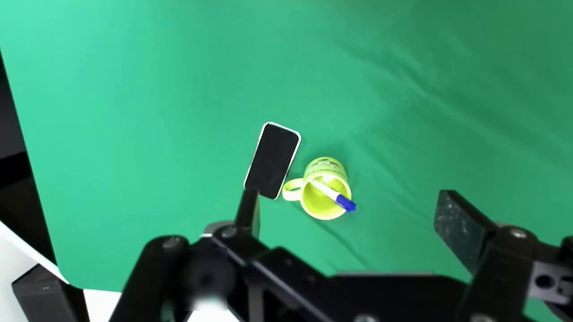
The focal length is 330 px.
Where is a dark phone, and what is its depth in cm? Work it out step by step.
Position in the image: (279, 139)
Edge pixels: (254, 154), (289, 167)
Apparent size = √((289 − 254)² + (167 − 154)²) = 37 px
Actual size ≈ 7.2 cm
Distance from the camera = focal length × actual size / apparent size = 330 × 7.2 / 37 = 64.2 cm
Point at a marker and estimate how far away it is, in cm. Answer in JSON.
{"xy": [345, 204], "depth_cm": 53.9}
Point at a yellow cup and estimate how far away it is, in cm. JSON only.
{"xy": [325, 169], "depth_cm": 56.9}
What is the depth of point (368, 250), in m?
0.685
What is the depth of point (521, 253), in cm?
9.9
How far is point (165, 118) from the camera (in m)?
0.645
